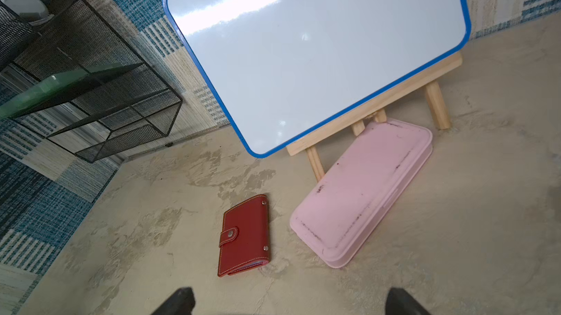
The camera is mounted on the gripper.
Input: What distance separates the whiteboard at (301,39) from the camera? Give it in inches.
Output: 11 inches
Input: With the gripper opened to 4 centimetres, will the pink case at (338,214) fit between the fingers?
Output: no
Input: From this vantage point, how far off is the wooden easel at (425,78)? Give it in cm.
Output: 27 centimetres
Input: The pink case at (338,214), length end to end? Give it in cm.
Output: 20 centimetres
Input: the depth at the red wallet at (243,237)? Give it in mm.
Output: 342 millimetres
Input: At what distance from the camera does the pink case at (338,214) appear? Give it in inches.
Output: 11 inches
